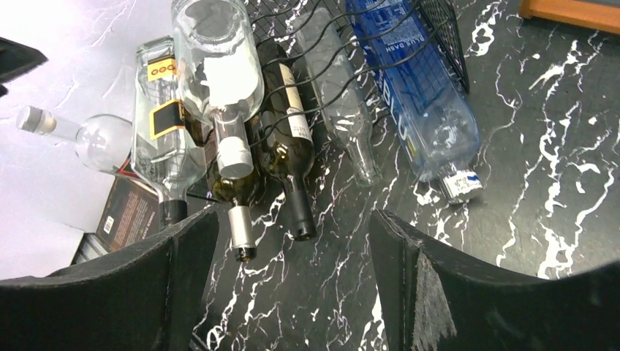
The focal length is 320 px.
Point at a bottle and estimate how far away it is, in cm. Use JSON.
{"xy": [285, 148], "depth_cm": 39.0}
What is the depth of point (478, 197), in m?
0.338
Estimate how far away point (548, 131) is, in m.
0.321
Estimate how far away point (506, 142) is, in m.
0.337
